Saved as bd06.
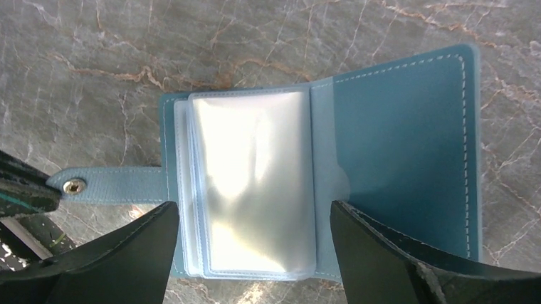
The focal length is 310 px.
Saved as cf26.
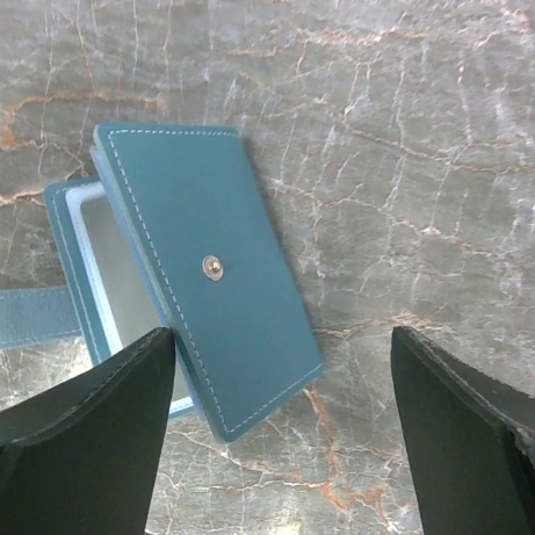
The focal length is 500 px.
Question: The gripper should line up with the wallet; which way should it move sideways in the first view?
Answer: right

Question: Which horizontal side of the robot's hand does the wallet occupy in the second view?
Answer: left

